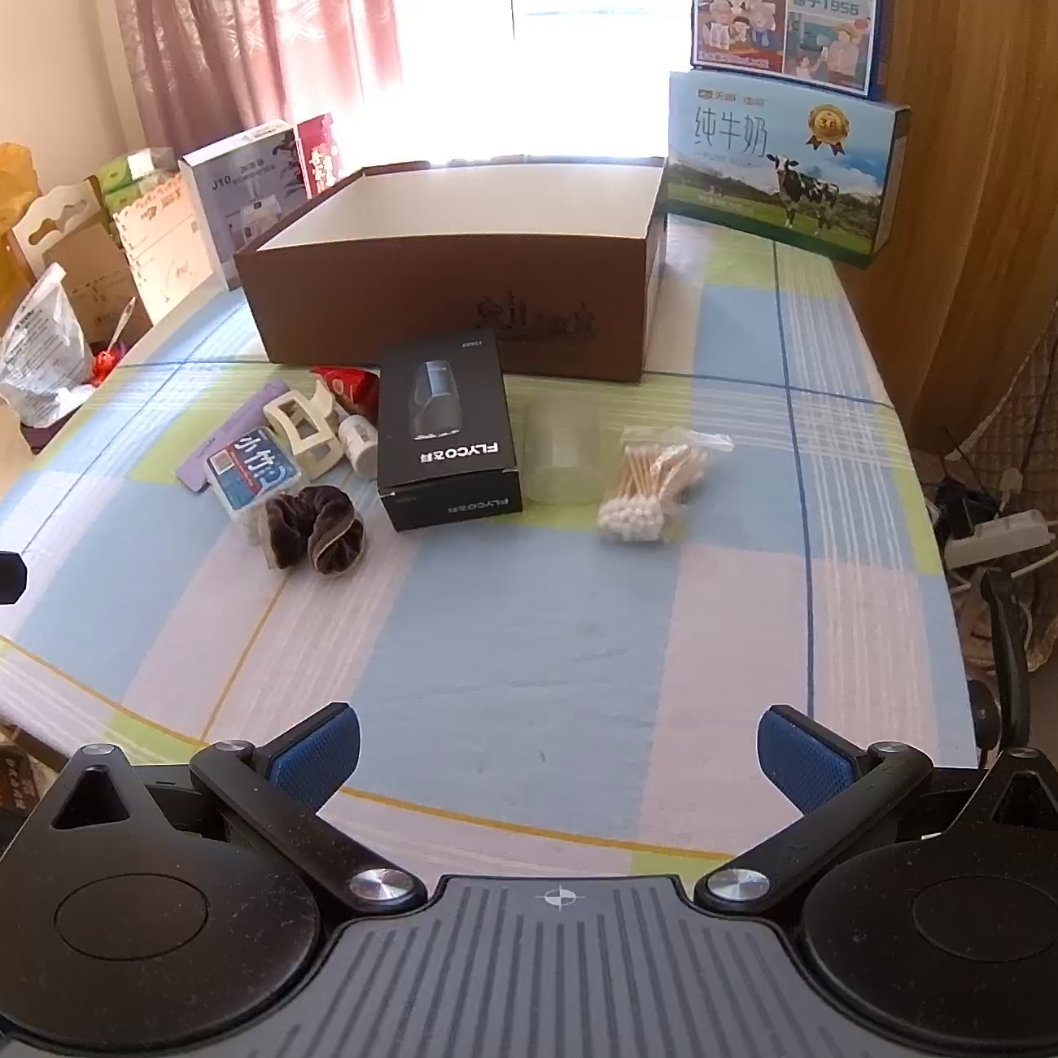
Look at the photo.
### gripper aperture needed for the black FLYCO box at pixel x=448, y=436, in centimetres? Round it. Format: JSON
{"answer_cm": 8}

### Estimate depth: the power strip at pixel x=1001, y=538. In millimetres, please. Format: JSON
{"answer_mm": 638}

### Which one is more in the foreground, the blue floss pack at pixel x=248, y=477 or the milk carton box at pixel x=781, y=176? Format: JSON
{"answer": "blue floss pack"}

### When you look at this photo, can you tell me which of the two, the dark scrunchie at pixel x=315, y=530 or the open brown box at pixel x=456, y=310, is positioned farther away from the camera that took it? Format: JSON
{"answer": "open brown box"}

